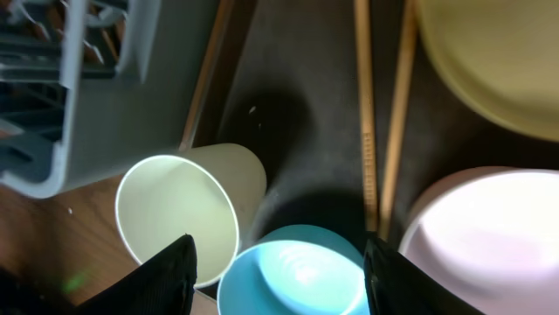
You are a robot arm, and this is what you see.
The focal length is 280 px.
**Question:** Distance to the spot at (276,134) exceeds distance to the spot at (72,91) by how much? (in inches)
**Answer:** 3.3 inches

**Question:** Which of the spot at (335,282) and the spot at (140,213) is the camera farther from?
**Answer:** The spot at (335,282)

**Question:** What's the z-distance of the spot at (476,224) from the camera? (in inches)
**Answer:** 7.4 inches

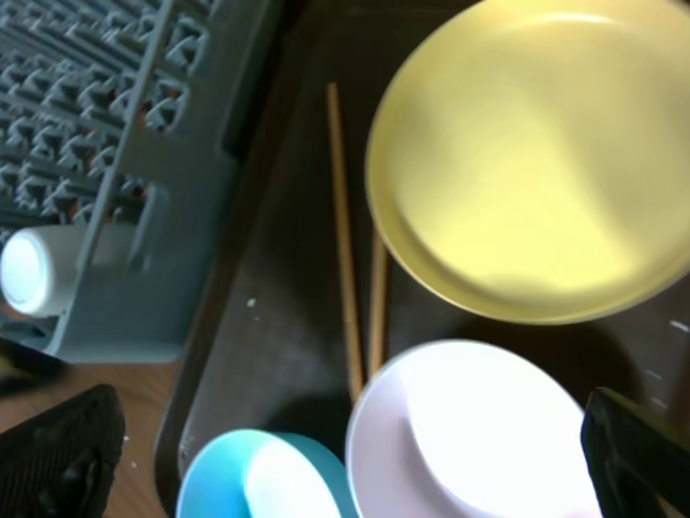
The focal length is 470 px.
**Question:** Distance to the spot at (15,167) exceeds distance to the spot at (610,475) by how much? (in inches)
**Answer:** 15.5 inches

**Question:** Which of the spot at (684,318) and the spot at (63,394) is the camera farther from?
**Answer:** The spot at (63,394)

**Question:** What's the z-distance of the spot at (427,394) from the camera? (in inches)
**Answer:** 10.2 inches

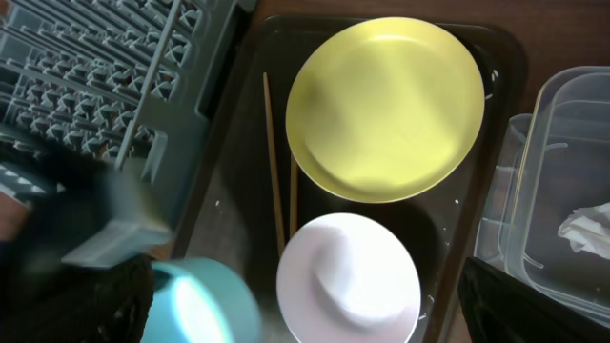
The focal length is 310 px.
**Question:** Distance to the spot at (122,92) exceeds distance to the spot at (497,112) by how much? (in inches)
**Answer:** 6.9 inches

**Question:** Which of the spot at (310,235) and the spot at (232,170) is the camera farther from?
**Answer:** The spot at (232,170)

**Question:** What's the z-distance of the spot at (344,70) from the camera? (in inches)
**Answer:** 13.0 inches

